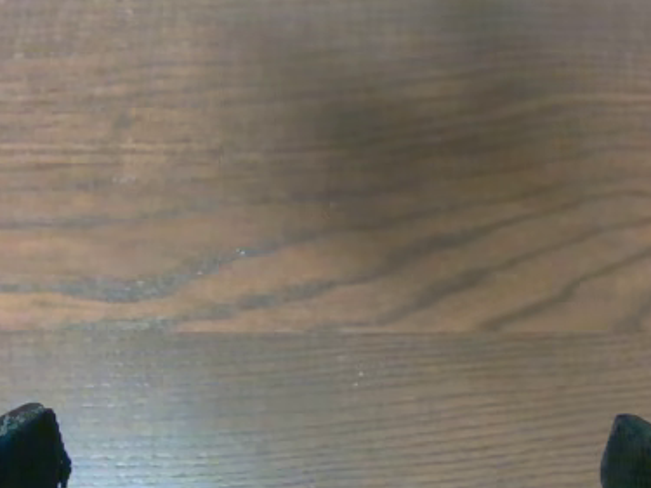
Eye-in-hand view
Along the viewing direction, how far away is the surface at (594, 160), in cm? 28.8 cm.
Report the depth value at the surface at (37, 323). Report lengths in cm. 25.1 cm.
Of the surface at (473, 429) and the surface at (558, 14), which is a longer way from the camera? The surface at (558, 14).
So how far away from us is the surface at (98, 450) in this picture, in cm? 24.2 cm.
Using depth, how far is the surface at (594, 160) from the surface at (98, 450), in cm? 27.5 cm.
